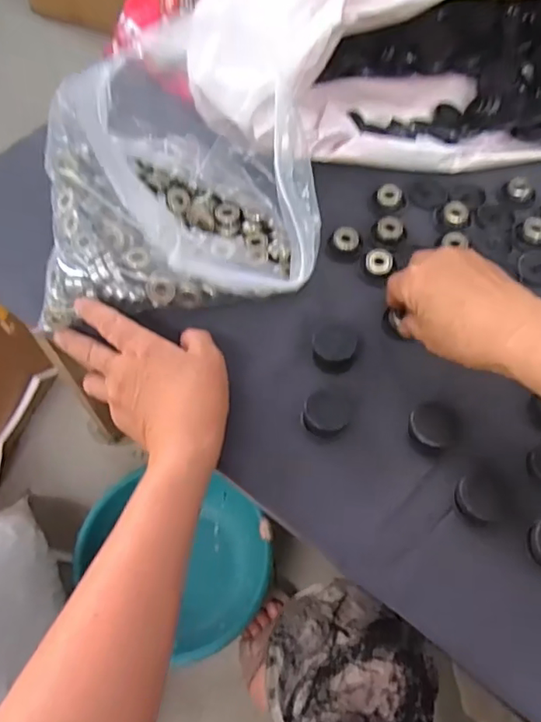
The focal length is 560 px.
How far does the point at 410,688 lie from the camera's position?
36.6 cm

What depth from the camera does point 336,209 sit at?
20.03 inches

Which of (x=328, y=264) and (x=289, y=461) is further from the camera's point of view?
(x=328, y=264)

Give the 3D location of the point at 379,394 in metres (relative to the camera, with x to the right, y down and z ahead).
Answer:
(0.080, 0.025, 0.410)

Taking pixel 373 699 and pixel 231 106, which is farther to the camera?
pixel 231 106

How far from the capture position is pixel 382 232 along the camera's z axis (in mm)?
485

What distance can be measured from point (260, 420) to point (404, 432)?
0.337 ft

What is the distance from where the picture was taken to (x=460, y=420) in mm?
399

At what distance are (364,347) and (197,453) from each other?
158 millimetres

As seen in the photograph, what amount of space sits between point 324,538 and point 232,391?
11.8 centimetres

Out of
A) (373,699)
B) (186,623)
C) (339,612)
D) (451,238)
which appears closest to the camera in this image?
(373,699)

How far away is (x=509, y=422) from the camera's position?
15.38 inches

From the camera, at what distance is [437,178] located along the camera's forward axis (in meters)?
0.528

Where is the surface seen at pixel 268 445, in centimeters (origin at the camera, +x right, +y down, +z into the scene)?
(-0.1, 5.8, 38.4)

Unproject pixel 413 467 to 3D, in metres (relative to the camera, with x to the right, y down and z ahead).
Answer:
(0.099, 0.073, 0.384)

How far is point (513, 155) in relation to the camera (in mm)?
519

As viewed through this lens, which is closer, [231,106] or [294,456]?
[294,456]

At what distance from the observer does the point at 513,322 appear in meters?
0.324

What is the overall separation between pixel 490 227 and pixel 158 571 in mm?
392

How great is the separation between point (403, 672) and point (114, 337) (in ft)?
0.986

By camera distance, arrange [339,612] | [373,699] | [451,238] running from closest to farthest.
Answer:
[373,699]
[339,612]
[451,238]

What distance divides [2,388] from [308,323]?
0.621 meters

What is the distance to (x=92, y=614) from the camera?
10.68 inches
